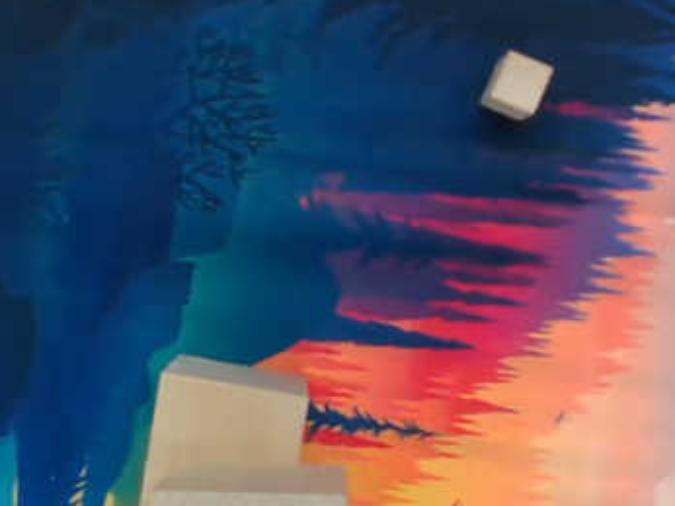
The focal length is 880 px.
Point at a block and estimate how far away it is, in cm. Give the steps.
Location: (523, 75)
Edges: (492, 76), (541, 96)
Span in pixels = sqrt((541 - 492)^2 + (96 - 76)^2) = 53 px
Physical span: about 2.2 cm
Distance from the camera = focal length * physical span / span in pixels = 880 * 2.2 / 53 = 36.5 cm
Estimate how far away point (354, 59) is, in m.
0.39
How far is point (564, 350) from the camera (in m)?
0.40
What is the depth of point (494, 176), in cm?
39.2
